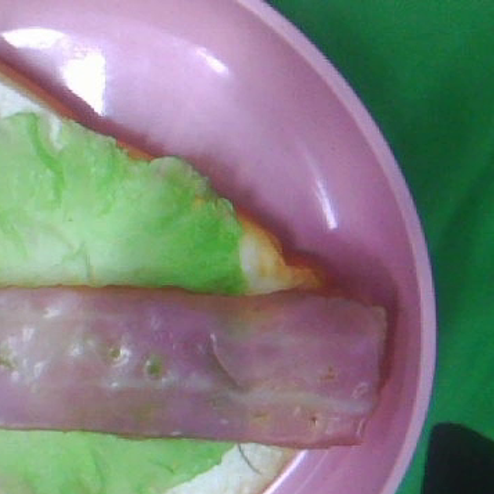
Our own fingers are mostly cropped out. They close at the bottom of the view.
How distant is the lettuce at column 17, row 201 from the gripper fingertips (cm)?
The fingertips are 9.0 centimetres from the lettuce at column 17, row 201.

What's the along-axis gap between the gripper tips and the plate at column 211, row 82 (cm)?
Around 9.2 centimetres forward.

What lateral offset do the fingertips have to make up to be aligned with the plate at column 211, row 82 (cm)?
1.8 centimetres to the right, approximately.

